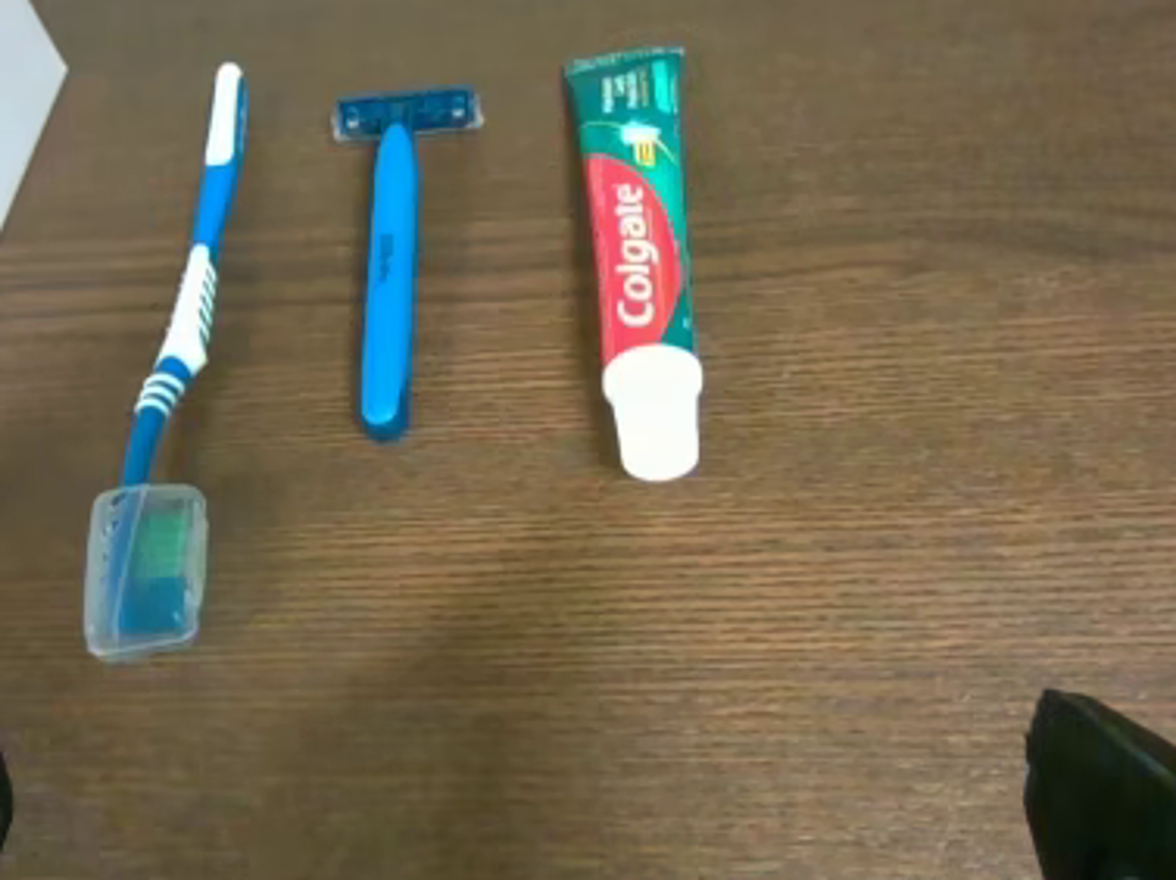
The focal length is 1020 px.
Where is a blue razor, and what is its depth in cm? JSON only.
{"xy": [391, 120], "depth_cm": 29.9}
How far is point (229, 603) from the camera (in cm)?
22.1
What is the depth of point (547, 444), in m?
0.234
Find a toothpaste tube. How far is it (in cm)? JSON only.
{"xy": [619, 82], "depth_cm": 28.4}
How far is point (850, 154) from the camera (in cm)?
27.5
